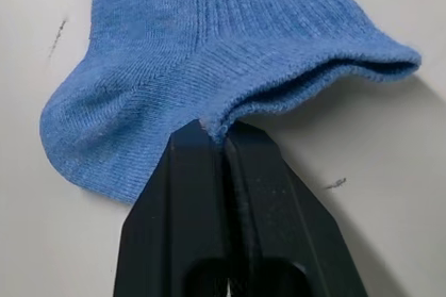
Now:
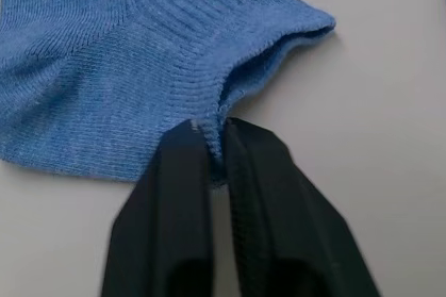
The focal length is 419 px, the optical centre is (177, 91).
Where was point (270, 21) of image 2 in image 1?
moved
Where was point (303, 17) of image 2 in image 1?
moved
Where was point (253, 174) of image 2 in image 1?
on the gripper
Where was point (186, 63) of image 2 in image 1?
moved
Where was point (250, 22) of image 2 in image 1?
moved
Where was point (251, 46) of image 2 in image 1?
moved
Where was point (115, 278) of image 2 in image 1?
on the gripper
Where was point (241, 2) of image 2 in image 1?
moved
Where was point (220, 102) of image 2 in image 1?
on the gripper
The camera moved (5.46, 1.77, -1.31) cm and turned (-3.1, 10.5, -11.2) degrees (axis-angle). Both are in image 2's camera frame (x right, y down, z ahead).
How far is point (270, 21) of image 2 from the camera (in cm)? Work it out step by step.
In image 1: it moved, so can't triangulate
Estimated depth ~ 10.9 cm
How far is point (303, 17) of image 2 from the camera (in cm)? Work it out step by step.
In image 1: it moved, so can't triangulate
Estimated depth ~ 10.9 cm
